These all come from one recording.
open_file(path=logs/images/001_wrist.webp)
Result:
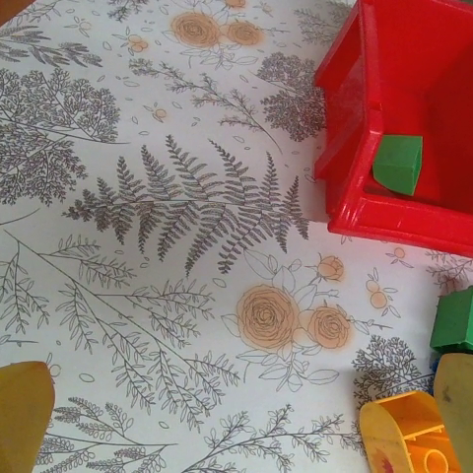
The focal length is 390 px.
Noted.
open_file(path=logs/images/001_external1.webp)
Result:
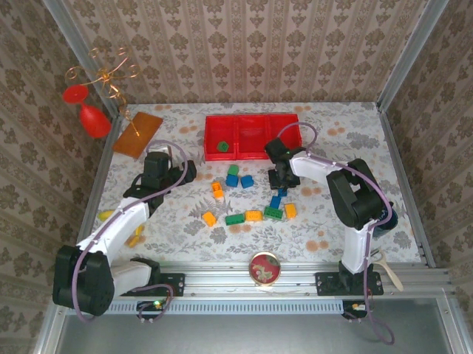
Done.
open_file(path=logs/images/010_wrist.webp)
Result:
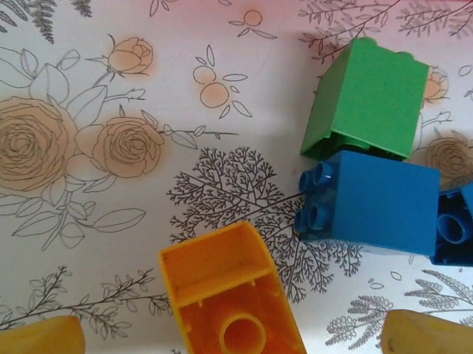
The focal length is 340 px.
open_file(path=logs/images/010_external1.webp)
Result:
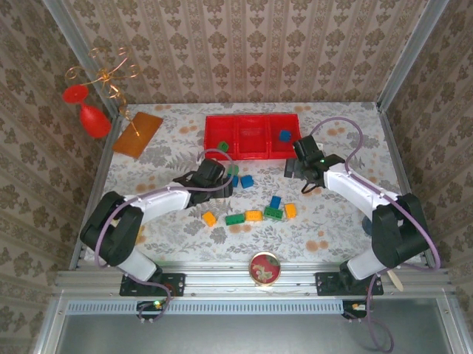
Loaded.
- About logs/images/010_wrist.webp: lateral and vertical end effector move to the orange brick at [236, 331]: 0.1 centimeters to the right; 0.5 centimeters down
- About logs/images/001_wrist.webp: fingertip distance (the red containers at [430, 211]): 19.5 centimeters
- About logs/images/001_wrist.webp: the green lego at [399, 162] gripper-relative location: 11.4 centimeters to the right; 0.0 centimeters up; 20.0 centimeters forward
